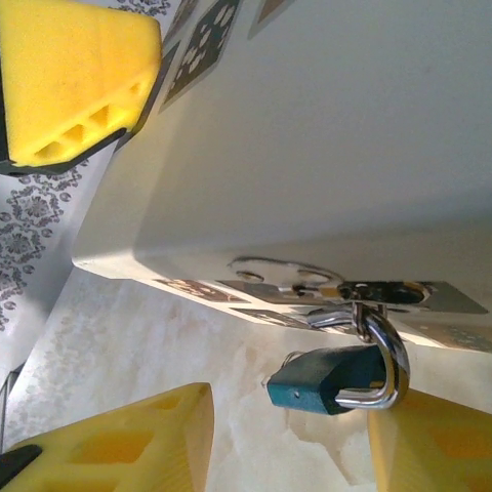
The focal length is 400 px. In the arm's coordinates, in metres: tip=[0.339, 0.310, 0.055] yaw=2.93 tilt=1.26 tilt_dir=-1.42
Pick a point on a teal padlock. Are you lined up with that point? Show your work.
Teal padlock: at (324, 382)
Where the gripper would land if lowered vertically: (290, 402)
Error right in the image ≈ 0.016 m
Error up in the image ≈ -0.001 m
Image right, in the arm's axes = (cos(yaw), sin(yaw)) = (cos(2.93), sin(2.93)) = (-0.978, 0.210)
Image up, in the arm's axes = (-sin(yaw), cos(yaw)) = (-0.210, -0.978)
Move = error right * image right + error up * image up = 0.016 * (-0.978, 0.210) + (-0.001) * (-0.210, -0.978) = (-0.015, 0.004) m
New position = tip + move = (0.339, 0.310) + (-0.015, 0.004) = (0.324, 0.314) m
Distance to move = sqrt((-0.015)^2 + 0.004^2) = 0.016 m
Lined up (within 0.02 m)? 0.016 < 0.02, so yes
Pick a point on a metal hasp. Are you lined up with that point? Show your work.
Metal hasp: at (288, 278)
Where the gripper would land if lowered vertically: (290, 402)
Error right in the image ≈ 0.028 m
Error up in the image ≈ 0.010 m
Image right, in the arm's axes = (cos(yaw), sin(yaw)) = (cos(2.93), sin(2.93)) = (-0.978, 0.210)
Image up, in the arm's axes = (-sin(yaw), cos(yaw)) = (-0.210, -0.978)
Move = error right * image right + error up * image up = 0.028 * (-0.978, 0.210) + 0.010 * (-0.210, -0.978) = (-0.029, -0.004) m
New position = tip + move = (0.339, 0.310) + (-0.029, -0.004) = (0.310, 0.306) m
Distance to move = sqrt((-0.029)^2 + (-0.004)^2) = 0.029 m
Lined up (within 0.02 m)? 0.029 >= 0.02, so no
